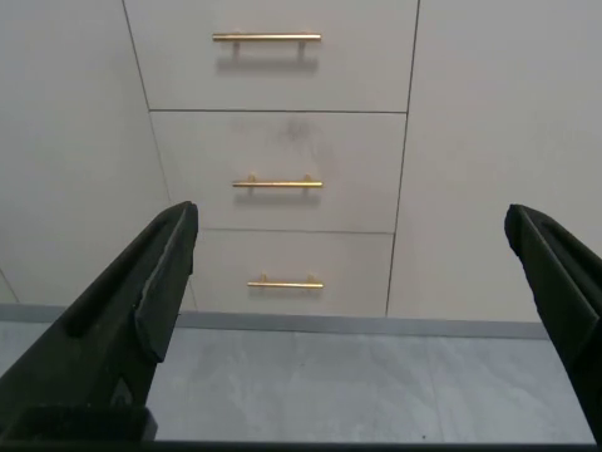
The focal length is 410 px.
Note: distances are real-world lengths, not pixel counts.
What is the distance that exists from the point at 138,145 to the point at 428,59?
1.630 ft

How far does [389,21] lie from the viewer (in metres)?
0.586

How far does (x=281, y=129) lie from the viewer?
68.7 centimetres

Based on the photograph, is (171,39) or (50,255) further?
(50,255)

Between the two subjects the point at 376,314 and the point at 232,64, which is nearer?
the point at 232,64

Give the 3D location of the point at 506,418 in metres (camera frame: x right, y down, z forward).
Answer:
(0.416, 0.390, 0.802)

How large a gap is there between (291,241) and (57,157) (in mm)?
449

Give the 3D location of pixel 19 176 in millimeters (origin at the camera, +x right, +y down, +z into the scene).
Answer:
(-520, -92, 785)

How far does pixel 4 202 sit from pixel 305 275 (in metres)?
0.608

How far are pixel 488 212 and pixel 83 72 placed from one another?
2.408 ft

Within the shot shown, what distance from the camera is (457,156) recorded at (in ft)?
2.290

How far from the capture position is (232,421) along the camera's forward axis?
824 millimetres

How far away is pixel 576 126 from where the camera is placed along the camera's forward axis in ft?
2.149

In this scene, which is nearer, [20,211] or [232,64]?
[232,64]

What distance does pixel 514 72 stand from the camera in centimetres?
61.4

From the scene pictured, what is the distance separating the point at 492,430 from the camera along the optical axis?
0.790 metres

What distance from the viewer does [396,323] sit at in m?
0.942

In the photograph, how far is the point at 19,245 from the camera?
89.5 centimetres

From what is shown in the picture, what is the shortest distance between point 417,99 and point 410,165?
11.5 centimetres

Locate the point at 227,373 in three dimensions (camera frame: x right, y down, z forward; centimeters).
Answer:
(-15.8, 32.0, 90.0)

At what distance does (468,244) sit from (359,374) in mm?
362
